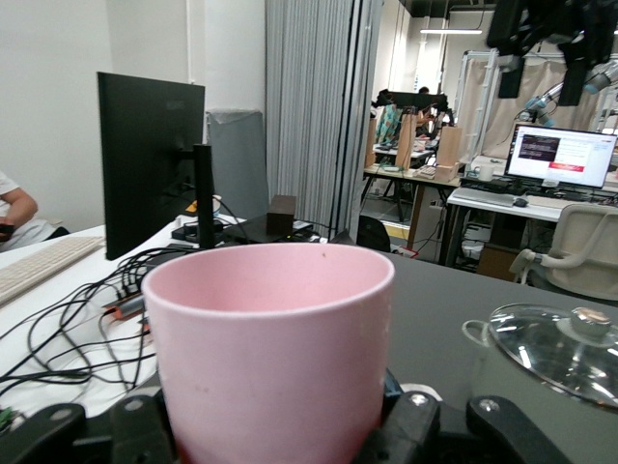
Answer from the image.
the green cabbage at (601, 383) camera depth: can't see any green cabbage
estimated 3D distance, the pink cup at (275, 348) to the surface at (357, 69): 115.9 cm
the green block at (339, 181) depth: no green block in view
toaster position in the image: not in frame
